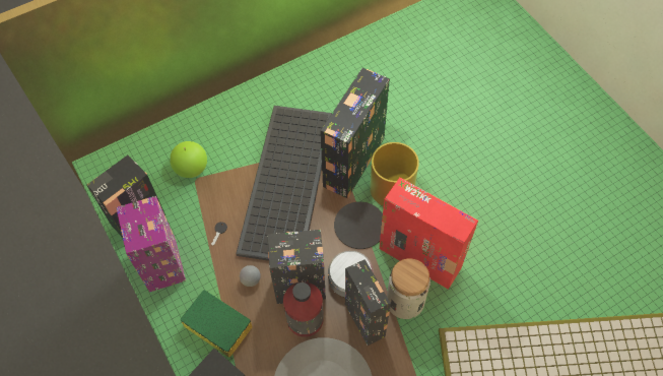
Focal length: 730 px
The depth of the coaster located at (358, 225) is 1.44 metres.
The ball located at (250, 275) is at a depth of 1.35 metres.
The actual distance between the ball located at (250, 275) and the sponge located at (216, 323) is close to 0.11 metres.
Along the camera's viewing axis, the sponge located at (216, 323) is 1.31 metres out.
